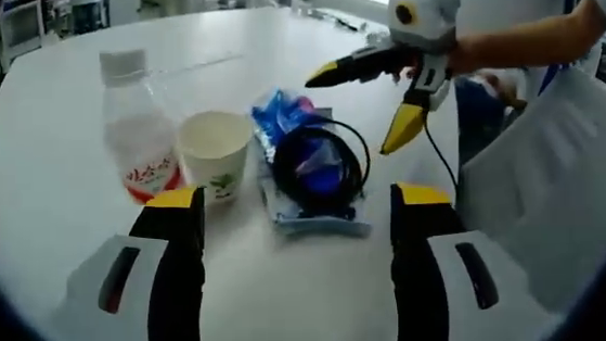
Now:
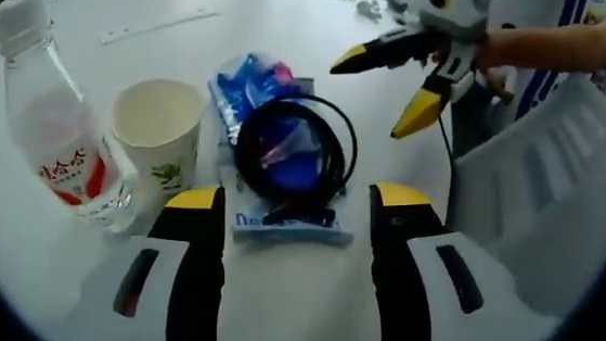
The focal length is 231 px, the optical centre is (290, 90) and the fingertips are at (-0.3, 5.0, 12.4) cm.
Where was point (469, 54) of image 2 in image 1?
[443, 64]
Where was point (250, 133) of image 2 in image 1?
[284, 152]
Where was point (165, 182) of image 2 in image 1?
[218, 191]
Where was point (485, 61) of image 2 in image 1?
[460, 68]
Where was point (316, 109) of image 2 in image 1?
[335, 131]
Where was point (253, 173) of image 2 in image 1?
[287, 182]
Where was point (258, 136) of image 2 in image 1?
[290, 153]
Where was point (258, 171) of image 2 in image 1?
[292, 180]
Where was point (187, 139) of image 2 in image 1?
[238, 155]
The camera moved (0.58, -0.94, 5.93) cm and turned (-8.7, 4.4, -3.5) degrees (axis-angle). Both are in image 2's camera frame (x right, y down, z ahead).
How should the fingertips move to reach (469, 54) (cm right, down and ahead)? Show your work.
Same point in image 1: (443, 64)
Lens distortion: too large to triangulate
Estimated depth ~ 16.3 cm
Right of the camera ~ 16.6 cm
Down from the camera ~ -3.3 cm
Offset = (right, down, depth) - fingertips = (16.6, -3.3, 16.3) - (-0.3, 5.0, 12.4) = (16.9, -8.3, 3.9) cm
Between the fingers? no
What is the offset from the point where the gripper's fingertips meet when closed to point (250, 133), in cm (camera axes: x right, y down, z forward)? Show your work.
Same point in image 1: (284, 152)
Lens distortion: small
Corrected for the turn = (284, 152) rotated by (8.7, -4.4, 3.5) degrees = (264, 115)
Parallax in y = 115 - 133 = -18 px
Pixels from centre = 115 - 90 = 25 px
Depth = (focal length * move down - pixels from centre * move ahead) / parallax = (231 * (-0.94) - 25 * 5.93) / (-18) = (-217.14 - 148.25) / (-18) = -365.39 / (-18) = 20.3 cm
Right of the camera = (x - centre x) * depth / focal length = (250 - 290) * 20.3 / 231 = -3.5 cm
Down from the camera = (y - centre y) * depth / focal length = (133 - 90) * 20.3 / 231 = 3.8 cm
Offset = (right, down, depth) - fingertips = (-3.5, 3.8, 20.3) - (-0.3, 5.0, 12.4) = (-3.2, -1.2, 7.9) cm
Between the fingers? no
